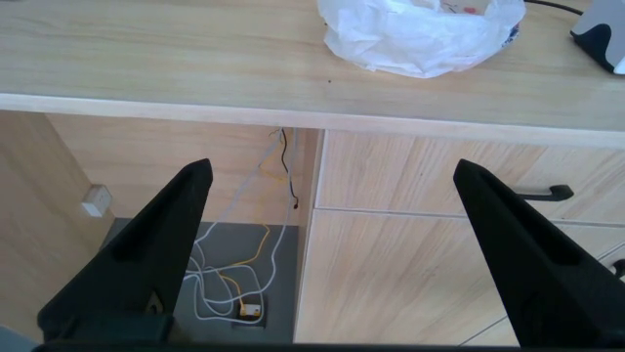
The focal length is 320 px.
| depth reading for point (251, 232) | 123 centimeters |
| farther from camera (the bag at (420, 35) vs point (228, 66)) | Point (228, 66) |
| camera distance point (209, 245) minus point (375, 239) | 75 centimeters |
| range to point (23, 185) | 83 centimeters |
| point (237, 60) observed depth | 32 centimeters |
| depth reading for point (139, 200) | 117 centimeters |
| straight-line distance point (209, 245) to the bag at (420, 35) | 111 centimeters |
